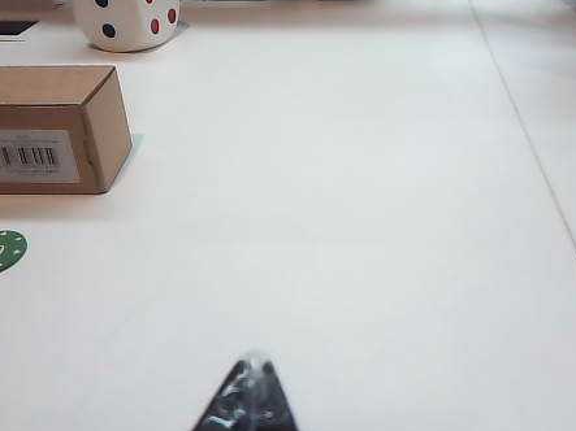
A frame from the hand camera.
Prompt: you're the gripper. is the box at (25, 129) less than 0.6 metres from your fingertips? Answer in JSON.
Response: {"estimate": true}

